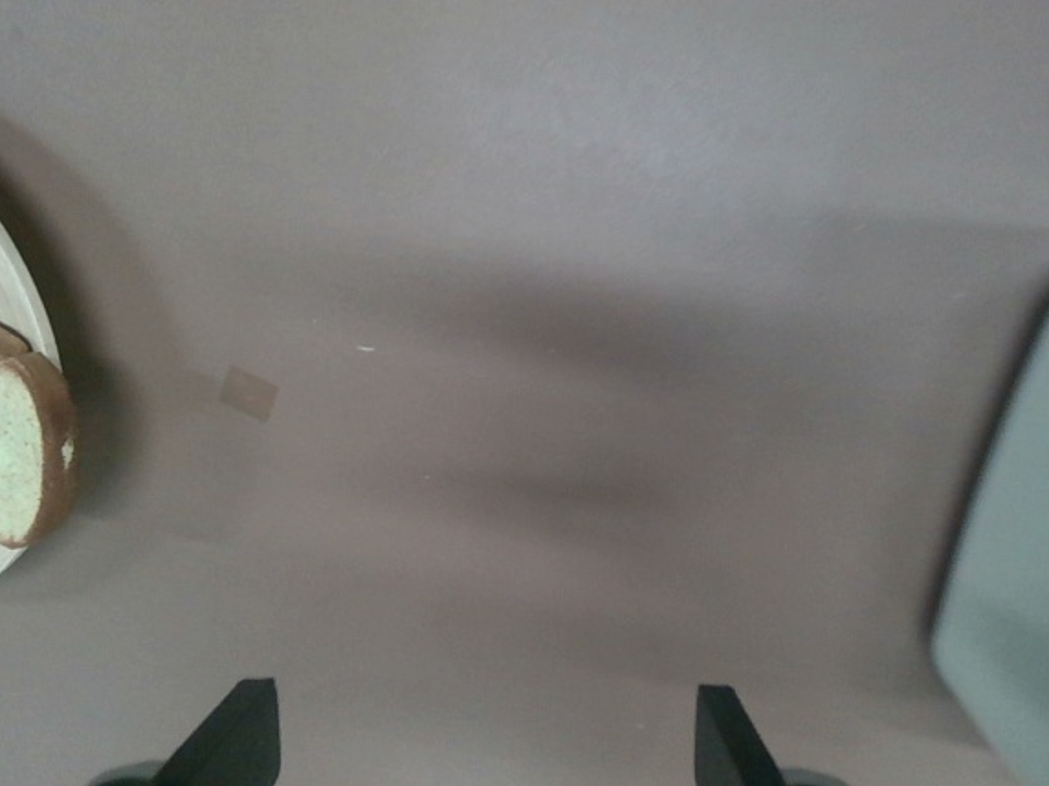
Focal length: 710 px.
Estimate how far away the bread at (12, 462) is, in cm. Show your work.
True span ≈ 10.8 cm
Edge pixels: (12, 332), (12, 546)
Apparent span = 546 - 332 = 214 px
Depth = focal length * true span / apparent span = 710 * 10.8 / 214 = 35.8 cm
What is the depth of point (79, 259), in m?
0.38
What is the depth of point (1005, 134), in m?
0.32
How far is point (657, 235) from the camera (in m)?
0.35
